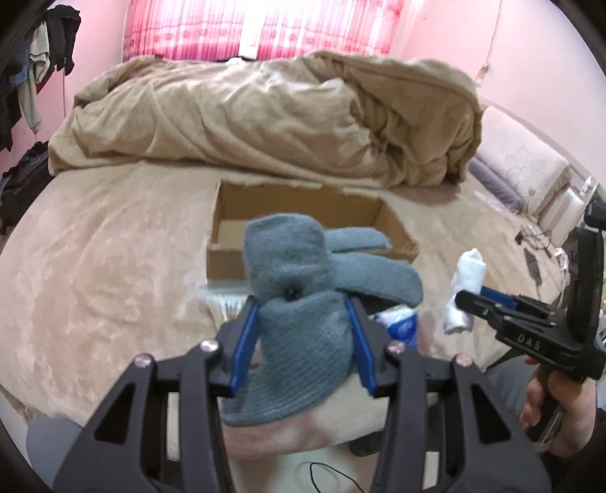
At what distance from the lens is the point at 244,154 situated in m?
0.42

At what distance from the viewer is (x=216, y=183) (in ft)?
1.32

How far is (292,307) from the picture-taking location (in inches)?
3.86

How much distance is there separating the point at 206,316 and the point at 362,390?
18.7 cm

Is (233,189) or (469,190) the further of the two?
(469,190)

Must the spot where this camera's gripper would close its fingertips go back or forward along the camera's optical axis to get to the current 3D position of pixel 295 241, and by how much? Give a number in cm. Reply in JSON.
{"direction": "back", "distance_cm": 1.8}

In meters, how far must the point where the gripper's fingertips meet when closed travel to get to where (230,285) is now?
0.13

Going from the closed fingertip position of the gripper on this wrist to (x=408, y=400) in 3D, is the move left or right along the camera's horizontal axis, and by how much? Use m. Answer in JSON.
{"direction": "right", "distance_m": 0.030}

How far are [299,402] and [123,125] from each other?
1.868 ft

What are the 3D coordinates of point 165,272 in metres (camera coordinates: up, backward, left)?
(-0.033, -0.248, 0.165)

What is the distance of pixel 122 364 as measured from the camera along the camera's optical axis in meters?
0.16

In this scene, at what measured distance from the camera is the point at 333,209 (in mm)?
344

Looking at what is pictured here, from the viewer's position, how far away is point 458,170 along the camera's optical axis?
2.156 ft

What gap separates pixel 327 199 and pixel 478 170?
125.9 cm

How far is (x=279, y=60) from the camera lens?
20.97 inches

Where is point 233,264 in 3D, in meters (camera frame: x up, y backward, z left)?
(-0.018, -0.223, 0.067)

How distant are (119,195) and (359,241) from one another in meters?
0.42

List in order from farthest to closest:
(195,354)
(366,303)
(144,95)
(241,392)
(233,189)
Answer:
(144,95), (233,189), (366,303), (241,392), (195,354)

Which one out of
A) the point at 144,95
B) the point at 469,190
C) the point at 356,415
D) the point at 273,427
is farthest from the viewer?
the point at 469,190

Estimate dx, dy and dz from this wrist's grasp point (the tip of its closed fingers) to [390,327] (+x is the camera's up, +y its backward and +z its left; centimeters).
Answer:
(-5.2, -9.6, -9.6)

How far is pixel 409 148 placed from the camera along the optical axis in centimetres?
49.5

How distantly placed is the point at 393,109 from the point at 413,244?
34.6 cm

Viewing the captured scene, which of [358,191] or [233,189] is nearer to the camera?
[233,189]

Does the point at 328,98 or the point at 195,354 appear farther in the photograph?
the point at 328,98

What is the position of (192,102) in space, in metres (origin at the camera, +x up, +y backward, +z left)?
(0.292, -0.372, 0.223)

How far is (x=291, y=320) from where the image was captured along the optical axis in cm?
9.5

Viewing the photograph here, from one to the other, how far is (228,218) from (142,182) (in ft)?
0.74
